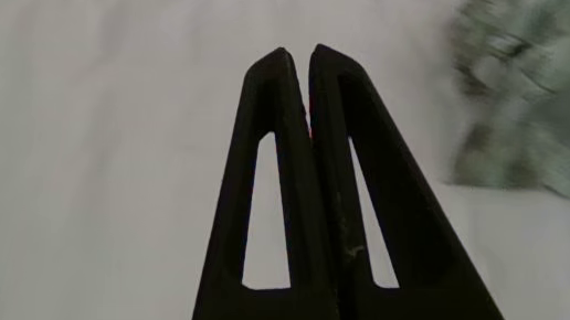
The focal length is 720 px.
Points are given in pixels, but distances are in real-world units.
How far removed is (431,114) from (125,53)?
22.0 centimetres

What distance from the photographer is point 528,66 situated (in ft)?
1.378

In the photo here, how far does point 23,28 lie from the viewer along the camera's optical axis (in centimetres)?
51.3

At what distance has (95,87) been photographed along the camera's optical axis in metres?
0.496

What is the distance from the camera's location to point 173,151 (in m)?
0.477

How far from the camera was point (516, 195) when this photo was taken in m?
0.465

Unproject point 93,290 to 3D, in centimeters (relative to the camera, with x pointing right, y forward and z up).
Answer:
(-11.9, 44.1, -8.0)

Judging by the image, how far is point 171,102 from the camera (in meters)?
0.491

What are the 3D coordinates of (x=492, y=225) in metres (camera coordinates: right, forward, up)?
(0.128, 0.457, -0.040)

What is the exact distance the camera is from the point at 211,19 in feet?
1.692

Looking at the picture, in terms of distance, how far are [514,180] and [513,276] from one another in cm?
5.9

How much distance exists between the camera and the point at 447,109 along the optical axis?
487mm

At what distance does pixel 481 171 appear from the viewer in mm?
452

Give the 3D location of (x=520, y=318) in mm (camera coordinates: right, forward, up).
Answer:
(138, 436, -92)
